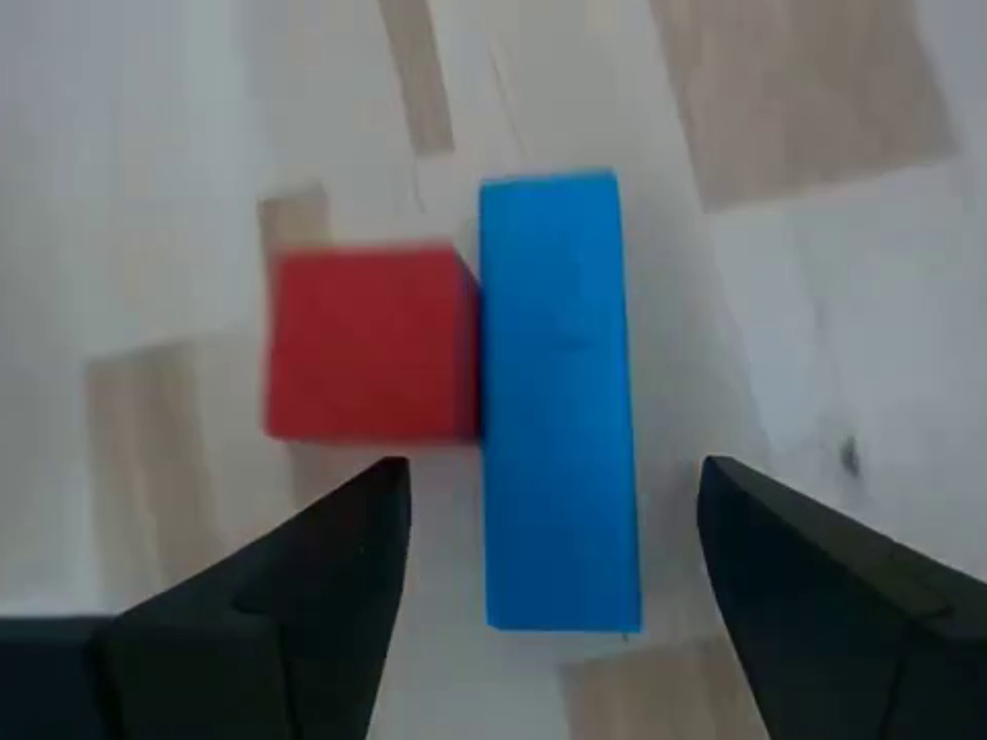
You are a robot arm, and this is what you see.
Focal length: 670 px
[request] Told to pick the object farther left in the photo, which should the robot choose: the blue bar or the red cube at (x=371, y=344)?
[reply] The red cube
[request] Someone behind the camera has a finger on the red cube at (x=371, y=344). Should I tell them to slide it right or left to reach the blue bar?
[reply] Right
